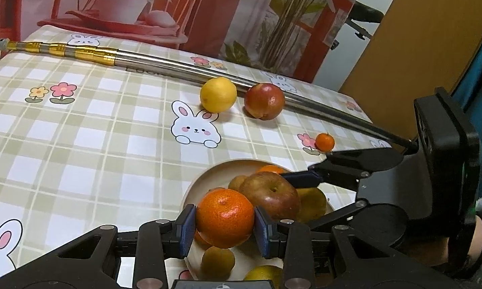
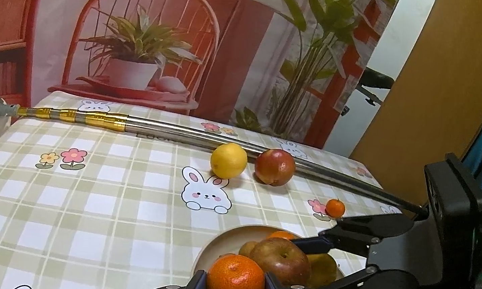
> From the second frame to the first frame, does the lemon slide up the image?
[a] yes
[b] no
a
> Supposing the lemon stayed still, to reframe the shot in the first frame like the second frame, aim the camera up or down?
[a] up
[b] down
a
